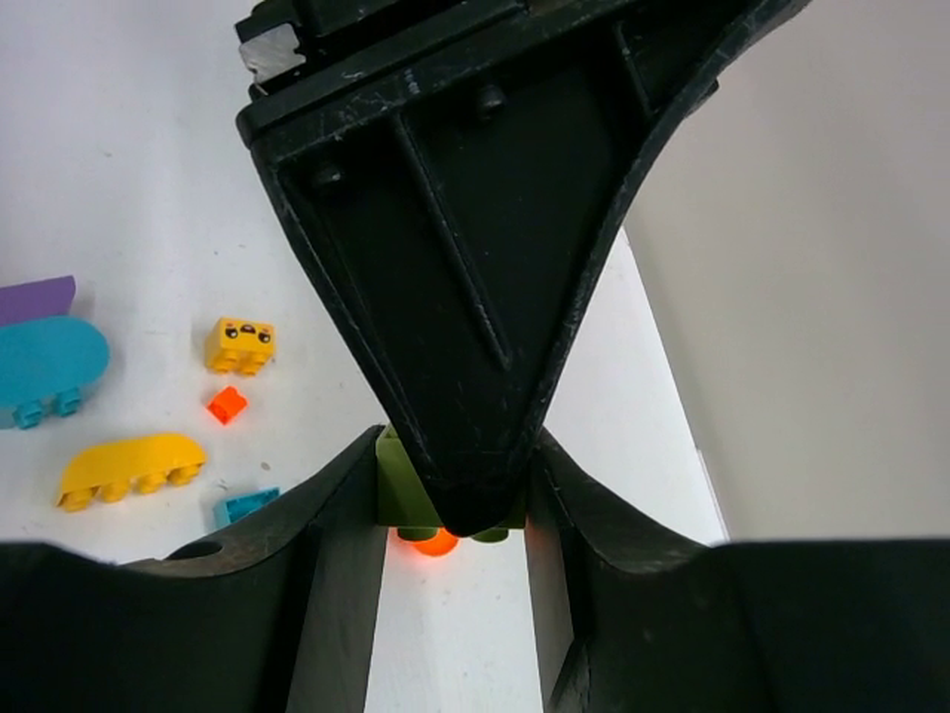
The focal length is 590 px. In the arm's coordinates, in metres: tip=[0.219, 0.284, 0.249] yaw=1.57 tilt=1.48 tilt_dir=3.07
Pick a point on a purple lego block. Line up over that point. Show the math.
Purple lego block: at (45, 297)
Going straight down, the gripper lands at: (188, 589)
Gap right in the picture ≈ -0.107 m
Gap up in the picture ≈ 0.115 m
Picture right, in the arm's axes = (cos(yaw), sin(yaw)) = (cos(1.57), sin(1.57)) = (0.001, 1.000)
Picture up, in the arm's axes = (-sin(yaw), cos(yaw)) = (-1.000, 0.001)
Move = gap right · picture right + gap up · picture up = -0.107 · (0.001, 1.000) + 0.115 · (-1.000, 0.001) = (-0.115, -0.107) m
Goal = tip + move = (0.219, 0.284) + (-0.115, -0.107) = (0.104, 0.177) m
Length of the move = √((-0.115)² + (-0.107)²) = 0.157 m
Lined up to begin with (within 0.02 m)? 0.157 ≥ 0.02, so no
